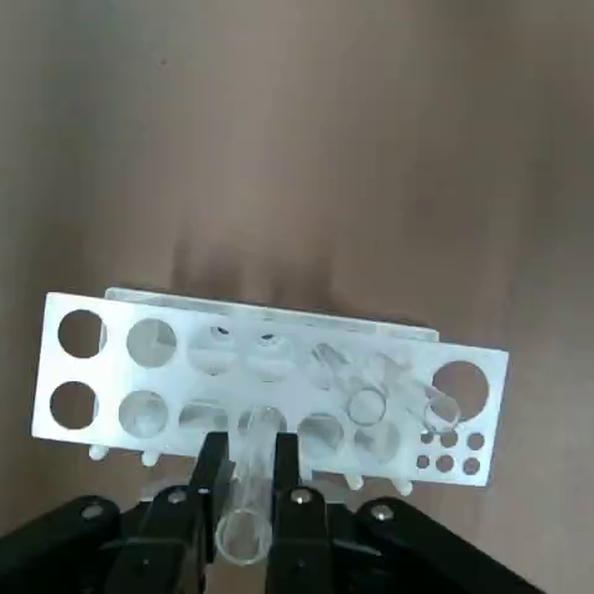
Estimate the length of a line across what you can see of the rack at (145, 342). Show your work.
Actual size: about 22.1 cm
Edge pixels: (39, 365), (496, 418)
Apparent size = sqrt((496 - 39)^2 + (418 - 365)^2) = 460 px
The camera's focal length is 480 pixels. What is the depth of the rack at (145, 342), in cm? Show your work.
Distance from the camera = focal length * actual size / apparent size = 480 * 22.1 / 460 = 23.1 cm
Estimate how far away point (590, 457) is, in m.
0.343
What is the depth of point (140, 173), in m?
0.314
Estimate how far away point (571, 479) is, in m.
0.343
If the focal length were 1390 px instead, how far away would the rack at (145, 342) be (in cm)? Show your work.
Distance from the camera = focal length * actual size / apparent size = 1390 * 22.1 / 460 = 66.8 cm
